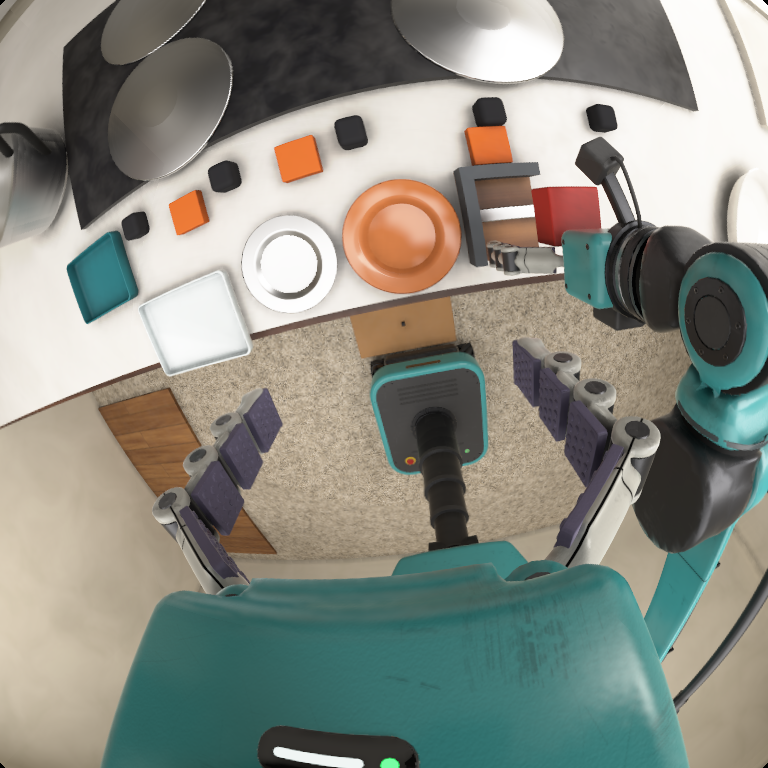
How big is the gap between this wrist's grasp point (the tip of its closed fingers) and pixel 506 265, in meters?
0.17

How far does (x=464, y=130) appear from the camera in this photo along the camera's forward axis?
1.003 feet

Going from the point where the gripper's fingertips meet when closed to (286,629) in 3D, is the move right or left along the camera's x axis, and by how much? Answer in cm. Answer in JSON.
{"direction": "left", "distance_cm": 1.7}

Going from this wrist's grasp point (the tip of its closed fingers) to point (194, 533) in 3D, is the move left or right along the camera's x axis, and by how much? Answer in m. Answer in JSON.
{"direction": "left", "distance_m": 0.056}

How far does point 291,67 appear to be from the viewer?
9.88 inches

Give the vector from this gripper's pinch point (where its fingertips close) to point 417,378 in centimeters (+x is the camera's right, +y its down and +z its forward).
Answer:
(12.7, -2.2, 110.8)

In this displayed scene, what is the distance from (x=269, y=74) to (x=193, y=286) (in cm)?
31.5

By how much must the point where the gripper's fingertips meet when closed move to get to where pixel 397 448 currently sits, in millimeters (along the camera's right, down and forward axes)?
(57, 287, 1280)

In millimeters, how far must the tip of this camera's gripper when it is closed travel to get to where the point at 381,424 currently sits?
1231

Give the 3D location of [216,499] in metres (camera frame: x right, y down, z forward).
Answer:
(-0.058, 0.040, 0.097)

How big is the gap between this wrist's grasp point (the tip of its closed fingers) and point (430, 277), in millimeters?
276

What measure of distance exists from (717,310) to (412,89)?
399mm

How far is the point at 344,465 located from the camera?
1.81 meters

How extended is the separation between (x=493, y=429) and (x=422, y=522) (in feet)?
2.84

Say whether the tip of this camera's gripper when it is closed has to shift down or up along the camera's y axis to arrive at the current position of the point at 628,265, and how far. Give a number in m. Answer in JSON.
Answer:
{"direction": "up", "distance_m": 0.070}

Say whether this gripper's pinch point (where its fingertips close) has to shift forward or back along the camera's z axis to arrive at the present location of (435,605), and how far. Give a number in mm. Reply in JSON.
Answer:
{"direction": "back", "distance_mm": 113}

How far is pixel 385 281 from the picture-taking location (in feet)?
1.28

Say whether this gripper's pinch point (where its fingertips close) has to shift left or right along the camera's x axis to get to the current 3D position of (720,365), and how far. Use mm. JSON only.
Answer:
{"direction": "right", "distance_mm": 138}

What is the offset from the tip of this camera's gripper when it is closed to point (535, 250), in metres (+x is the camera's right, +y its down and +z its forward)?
(0.119, -0.108, 0.077)

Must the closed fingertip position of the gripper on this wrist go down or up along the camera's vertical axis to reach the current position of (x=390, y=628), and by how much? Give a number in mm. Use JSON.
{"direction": "down", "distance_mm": 32}
